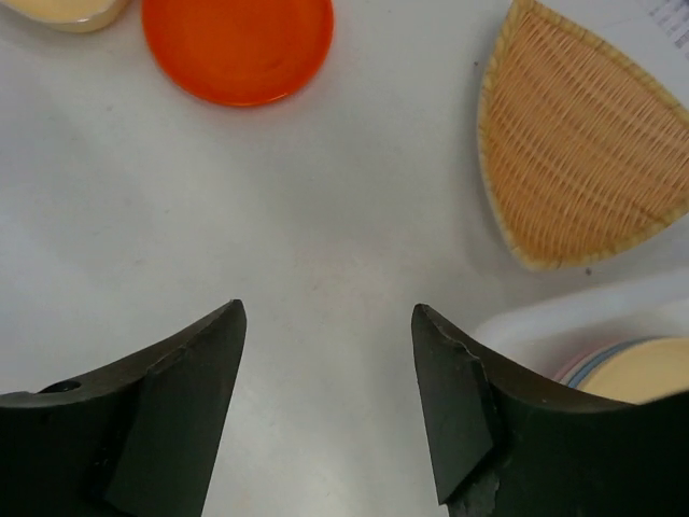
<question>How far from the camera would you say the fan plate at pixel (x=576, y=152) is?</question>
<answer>0.362 m</answer>
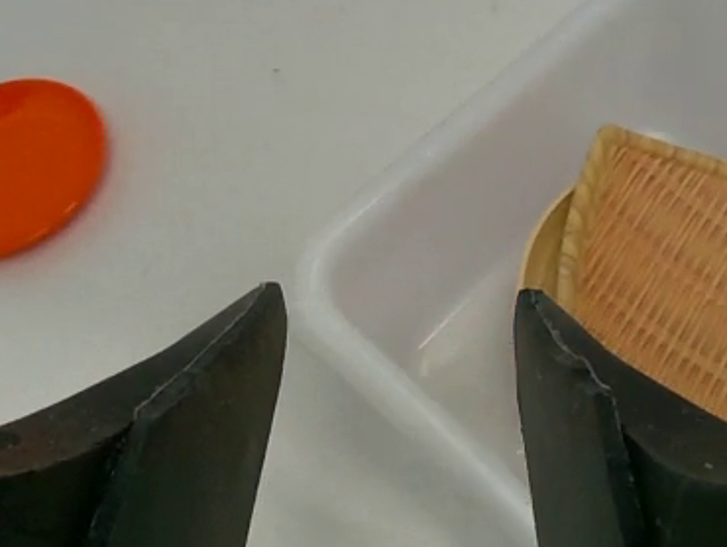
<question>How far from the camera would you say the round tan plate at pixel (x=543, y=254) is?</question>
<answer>0.400 m</answer>
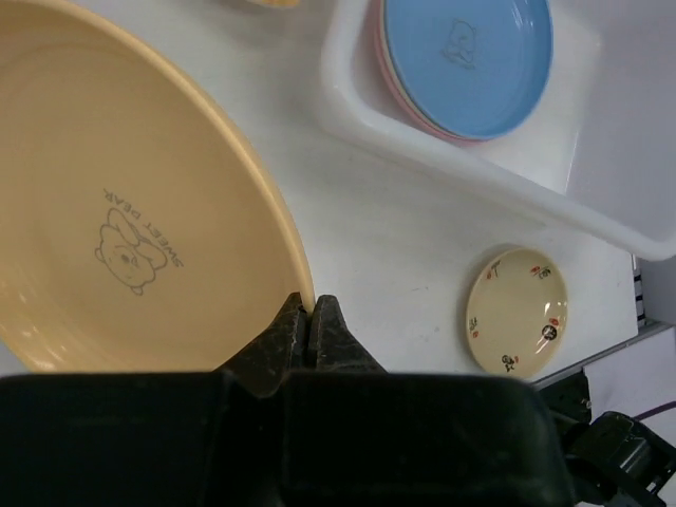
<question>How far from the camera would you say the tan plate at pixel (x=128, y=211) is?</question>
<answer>0.176 m</answer>
